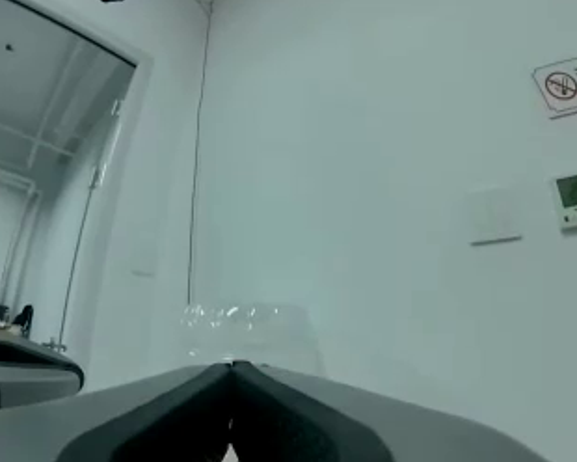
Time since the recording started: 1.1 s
(1) Next: the spot at (224, 114) or the spot at (244, 347), which is closer to the camera?
Solution: the spot at (244, 347)
(2) Let me know the depth of the spot at (302, 190).
Solution: approx. 27.8 in
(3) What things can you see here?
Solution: A pale wall with a sign, a blank plate and a small device with a screen, a hanging cable, a doorway, a clear plastic-looking object and the dark gripper.
(4) How far away does the point located at (233, 315) sit from the point where this was shot?
Solution: approx. 16.8 in
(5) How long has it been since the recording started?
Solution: 1.1 s
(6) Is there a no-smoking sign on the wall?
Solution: Yes, there is.
(7) The spot at (28, 41) — depth?
Solution: approx. 70.2 in
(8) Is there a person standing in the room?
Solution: No, nobody is visible.
